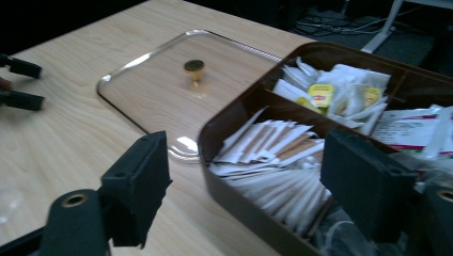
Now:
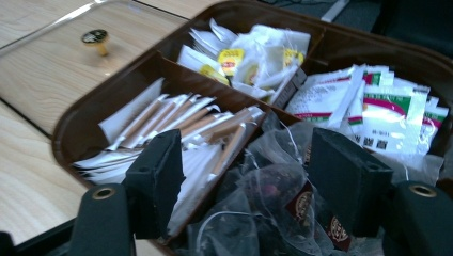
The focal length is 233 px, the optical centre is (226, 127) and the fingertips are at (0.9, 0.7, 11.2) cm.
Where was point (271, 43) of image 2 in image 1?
[355, 81]
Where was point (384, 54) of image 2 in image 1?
out of view
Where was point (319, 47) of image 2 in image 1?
[401, 87]
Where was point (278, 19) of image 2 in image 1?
[357, 60]
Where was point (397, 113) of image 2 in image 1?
out of view
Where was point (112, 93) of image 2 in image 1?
[229, 116]
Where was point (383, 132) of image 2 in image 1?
out of view
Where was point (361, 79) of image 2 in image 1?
[449, 119]
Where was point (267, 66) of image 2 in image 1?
[355, 101]
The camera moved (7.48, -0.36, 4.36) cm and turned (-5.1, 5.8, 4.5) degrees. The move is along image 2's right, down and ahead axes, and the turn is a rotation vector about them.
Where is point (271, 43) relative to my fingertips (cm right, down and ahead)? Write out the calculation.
In image 1: (355, 81)
Lens distortion: small
With the camera's turn undone = (355, 81) rotated by (5.1, -5.8, -4.5) degrees = (324, 53)
Parallax in x = 324 - 271 = 53 px
Pixels from centre = 324 - 226 = 98 px
Depth = (focal length × move right - pixels from centre × move ahead) / parallax = (233 × 7.48 - 98 × 4.36) / 53 = (1742.84 - 427.28) / 53 = 1315.56 / 53 = 24.8 cm
Right of the camera ≈ 4.9 cm
Down from the camera ≈ -9.0 cm
From the fingertips = (right, down, depth) - fingertips = (4.9, -9.0, 24.8) - (0.9, 0.7, 11.2) = (4.0, -9.7, 13.6) cm
Between the fingers? no
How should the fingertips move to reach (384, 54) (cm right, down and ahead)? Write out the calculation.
In image 1: out of view, so can't triangulate
Estimated depth ≈ 22.8 cm
Right of the camera ≈ 15.6 cm
Down from the camera ≈ -7.2 cm
From the fingertips = (right, down, depth) - fingertips = (15.6, -7.2, 22.8) - (0.9, 0.7, 11.2) = (14.7, -7.9, 11.6) cm
Between the fingers? no
